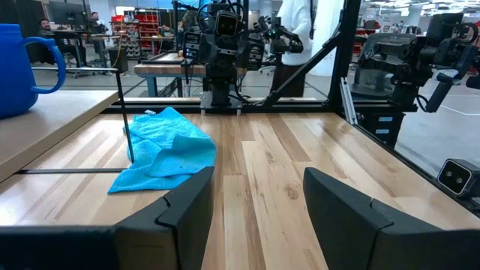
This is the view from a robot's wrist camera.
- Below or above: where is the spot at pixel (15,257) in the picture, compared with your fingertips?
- The spot at pixel (15,257) appears below the fingertips in the picture.
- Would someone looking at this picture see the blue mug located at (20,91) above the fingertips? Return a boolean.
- True.
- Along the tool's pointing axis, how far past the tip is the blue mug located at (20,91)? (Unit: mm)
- Looking down the gripper's axis, the fingertips are behind the blue mug located at (20,91) by 162 millimetres.
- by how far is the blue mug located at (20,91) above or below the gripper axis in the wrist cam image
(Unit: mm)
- The up/down move of the end effector in its own frame that lines it up with the blue mug located at (20,91) is 14 millimetres up.
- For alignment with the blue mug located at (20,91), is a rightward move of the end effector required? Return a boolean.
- False
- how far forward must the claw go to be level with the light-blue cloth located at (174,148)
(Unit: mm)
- Measured along the approach axis, the fingertips are short of the light-blue cloth located at (174,148) by 321 millimetres.
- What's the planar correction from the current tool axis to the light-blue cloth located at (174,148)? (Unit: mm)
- In the end effector's frame, pointing the fingers straight at the light-blue cloth located at (174,148) calls for a shift of 137 millimetres to the left and 120 millimetres down.
